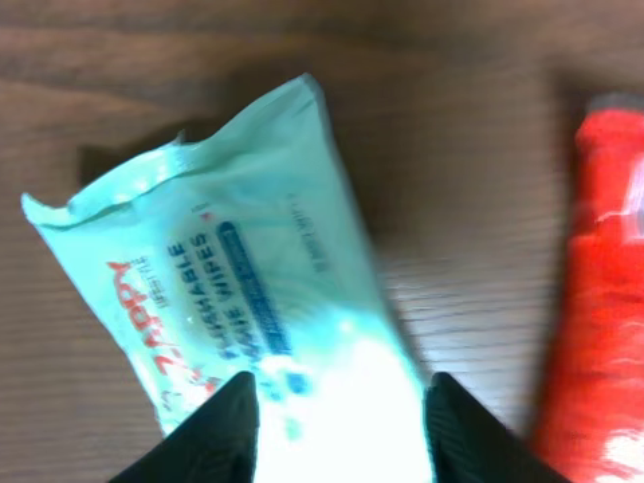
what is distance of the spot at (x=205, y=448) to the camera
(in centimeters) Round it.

7 centimeters

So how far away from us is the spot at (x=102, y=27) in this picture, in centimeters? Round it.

13 centimeters

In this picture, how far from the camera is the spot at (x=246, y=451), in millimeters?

88 millimeters

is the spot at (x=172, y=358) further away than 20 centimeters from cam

No

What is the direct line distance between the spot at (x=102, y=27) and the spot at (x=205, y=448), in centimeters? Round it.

12 centimeters

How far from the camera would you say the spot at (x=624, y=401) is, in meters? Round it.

0.11 meters

